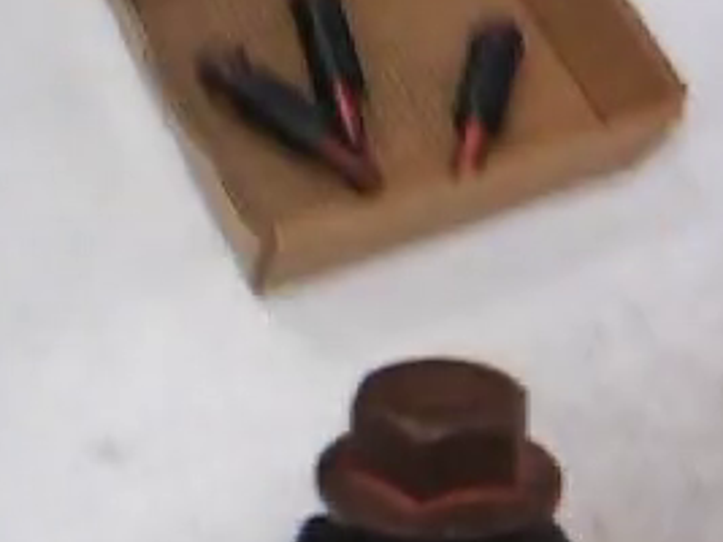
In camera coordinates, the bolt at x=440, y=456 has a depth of 4 inches.
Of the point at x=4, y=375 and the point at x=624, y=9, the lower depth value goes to the point at x=4, y=375.
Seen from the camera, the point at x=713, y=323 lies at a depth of 18 inches.
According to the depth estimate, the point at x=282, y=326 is 17 inches from the camera.
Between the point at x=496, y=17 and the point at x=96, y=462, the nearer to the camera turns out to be the point at x=96, y=462.
